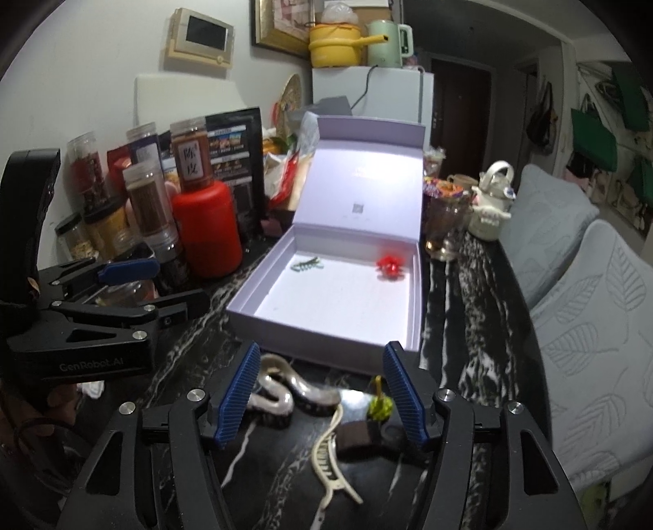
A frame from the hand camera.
The additional distance from the camera to the white teapot at (492,204), beyond the yellow-green clip at (380,404), is 234 mm.
In this image, the red hair clip at (390,267) is behind the brown clip at (357,438) by roughly 219 mm.
The depth of the spot at pixel (327,80) is 809 mm.
